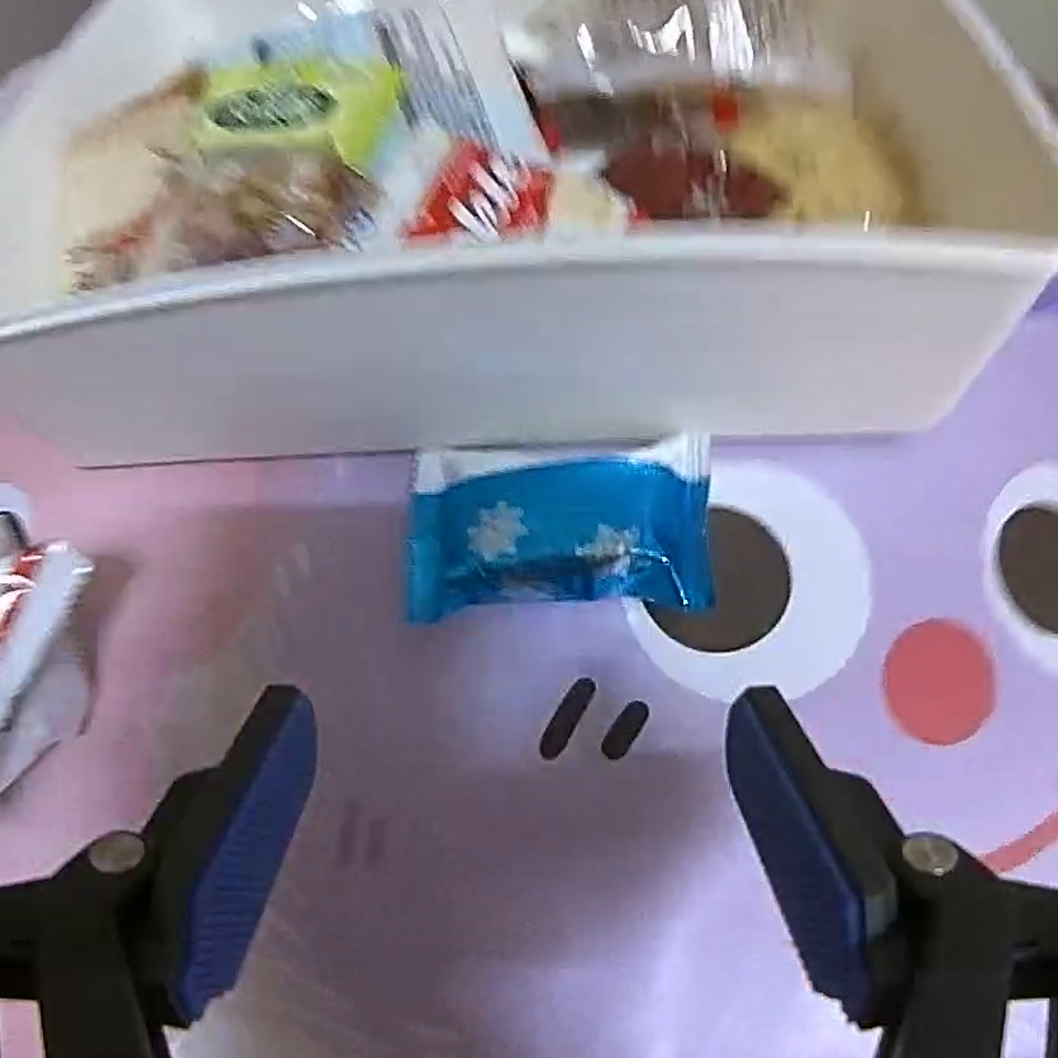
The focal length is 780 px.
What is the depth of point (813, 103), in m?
0.224
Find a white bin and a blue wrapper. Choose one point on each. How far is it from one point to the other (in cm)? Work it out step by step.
White bin: pixel (468, 372), depth ≈ 17.9 cm
Blue wrapper: pixel (557, 543), depth ≈ 18.1 cm
Offset in the image plane ≈ 4.5 cm
Depth offset = 18.1 − 17.9 = 0.2 cm
Distance = √(offset in the image plane² + depth offset²) = √(4.5² + 0.2²) = 4.5 cm
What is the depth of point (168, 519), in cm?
22.4
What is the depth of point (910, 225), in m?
0.204
